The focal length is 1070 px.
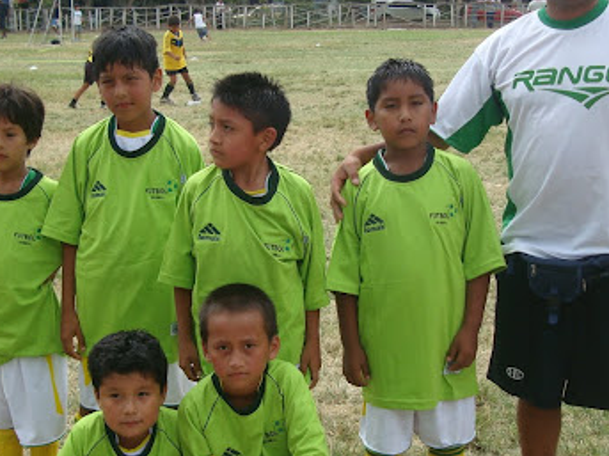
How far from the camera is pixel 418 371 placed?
3363 millimetres

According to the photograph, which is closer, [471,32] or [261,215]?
[261,215]

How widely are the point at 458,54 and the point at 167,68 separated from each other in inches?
490

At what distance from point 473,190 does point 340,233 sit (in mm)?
444

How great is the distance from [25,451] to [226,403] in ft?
5.55

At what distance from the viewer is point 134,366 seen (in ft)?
10.4

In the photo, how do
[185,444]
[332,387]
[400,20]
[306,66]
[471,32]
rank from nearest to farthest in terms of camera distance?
1. [185,444]
2. [332,387]
3. [306,66]
4. [471,32]
5. [400,20]

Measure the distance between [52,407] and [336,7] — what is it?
51.2 metres

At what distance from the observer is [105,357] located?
3170 mm

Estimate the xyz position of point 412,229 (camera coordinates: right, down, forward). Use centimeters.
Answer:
(34, 1, 333)

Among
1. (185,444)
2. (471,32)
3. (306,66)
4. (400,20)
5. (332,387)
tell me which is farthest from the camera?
(400,20)

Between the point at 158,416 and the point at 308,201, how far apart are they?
32.4 inches

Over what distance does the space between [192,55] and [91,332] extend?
84.7ft

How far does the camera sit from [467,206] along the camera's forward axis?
3414 millimetres

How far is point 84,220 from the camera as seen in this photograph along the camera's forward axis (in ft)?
12.0

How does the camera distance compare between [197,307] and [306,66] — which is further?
[306,66]

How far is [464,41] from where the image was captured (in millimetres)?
34509

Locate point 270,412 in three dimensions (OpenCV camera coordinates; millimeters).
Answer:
(-102, 558, 3193)

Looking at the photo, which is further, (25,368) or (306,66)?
(306,66)

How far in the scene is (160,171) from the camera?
3610mm

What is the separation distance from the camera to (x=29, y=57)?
2899cm

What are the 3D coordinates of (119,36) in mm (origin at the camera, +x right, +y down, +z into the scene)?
(-616, -638, 3600)

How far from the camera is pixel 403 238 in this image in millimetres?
3324
